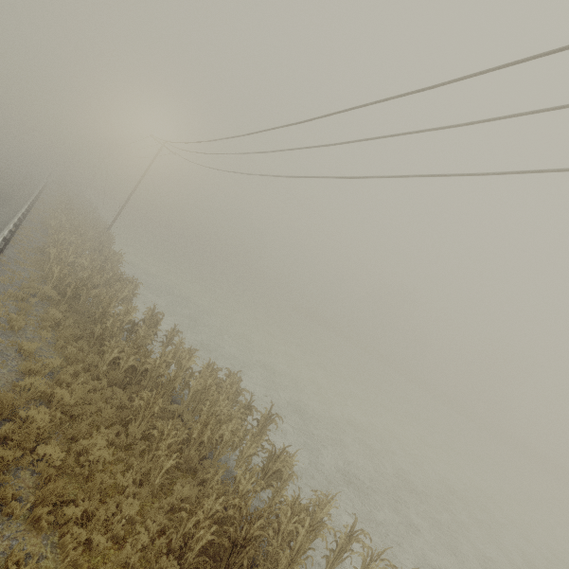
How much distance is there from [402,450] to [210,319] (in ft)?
60.4

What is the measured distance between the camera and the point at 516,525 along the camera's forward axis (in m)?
19.9

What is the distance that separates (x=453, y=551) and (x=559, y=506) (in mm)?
29451

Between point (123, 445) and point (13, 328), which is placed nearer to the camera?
point (123, 445)

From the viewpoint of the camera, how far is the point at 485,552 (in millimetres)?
14524

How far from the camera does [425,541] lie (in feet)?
42.1

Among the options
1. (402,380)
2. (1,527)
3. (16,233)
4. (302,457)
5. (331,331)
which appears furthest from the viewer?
(331,331)

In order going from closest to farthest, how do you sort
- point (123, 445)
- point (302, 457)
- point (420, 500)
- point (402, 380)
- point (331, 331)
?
point (123, 445), point (302, 457), point (420, 500), point (402, 380), point (331, 331)

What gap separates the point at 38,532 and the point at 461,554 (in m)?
16.3

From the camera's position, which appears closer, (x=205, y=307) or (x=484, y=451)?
(x=205, y=307)

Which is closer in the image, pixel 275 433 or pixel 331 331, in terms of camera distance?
pixel 275 433

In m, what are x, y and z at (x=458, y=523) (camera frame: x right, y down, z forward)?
(9.16, 12.58, 15.91)

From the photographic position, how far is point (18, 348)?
388 inches

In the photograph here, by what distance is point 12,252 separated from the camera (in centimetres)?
1720

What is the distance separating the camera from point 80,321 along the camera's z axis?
522 inches

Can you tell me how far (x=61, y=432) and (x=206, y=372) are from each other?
18.6 ft

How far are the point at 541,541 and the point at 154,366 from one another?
26.9 m

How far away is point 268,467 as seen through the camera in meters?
10.1

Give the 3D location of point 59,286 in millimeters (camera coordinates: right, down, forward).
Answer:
(-11367, 120, 15214)

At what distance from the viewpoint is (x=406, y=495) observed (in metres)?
15.7
